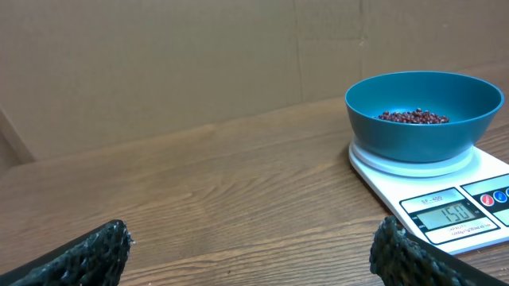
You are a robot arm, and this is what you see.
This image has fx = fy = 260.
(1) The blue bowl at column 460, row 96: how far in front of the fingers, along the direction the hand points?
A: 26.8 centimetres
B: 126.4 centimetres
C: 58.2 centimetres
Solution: A
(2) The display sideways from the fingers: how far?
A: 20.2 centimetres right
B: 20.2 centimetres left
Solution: A
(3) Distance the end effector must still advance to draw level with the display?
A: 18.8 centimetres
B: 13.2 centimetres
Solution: B
